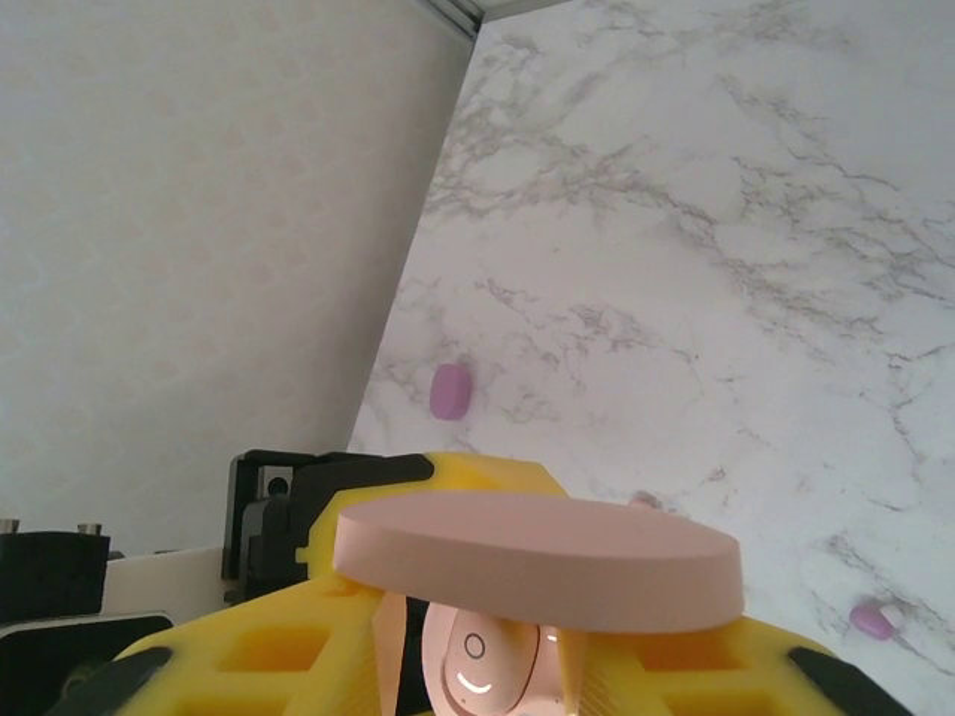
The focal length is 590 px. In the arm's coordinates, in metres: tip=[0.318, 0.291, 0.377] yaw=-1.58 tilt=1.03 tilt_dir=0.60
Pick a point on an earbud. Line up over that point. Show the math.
Earbud: at (493, 652)
Where the gripper would land: (909, 570)
Gap right in the image ≈ -0.007 m
Gap up in the image ≈ -0.011 m
Image right, in the arm's axes = (cos(yaw), sin(yaw)) = (cos(-1.58), sin(-1.58)) = (-0.009, -1.000)
Image up, in the arm's axes = (-sin(yaw), cos(yaw)) = (1.000, -0.009)
Move = gap right * image right + gap up * image up = -0.007 * (-0.009, -1.000) + (-0.011) * (1.000, -0.009) = (-0.011, 0.007) m
Goal = tip + move = (0.318, 0.291) + (-0.011, 0.007) = (0.307, 0.298) m
Length of the move = sqrt((-0.011)^2 + 0.007^2) = 0.013 m
Lined up already (within 0.02 m)? 0.013 < 0.02, so yes
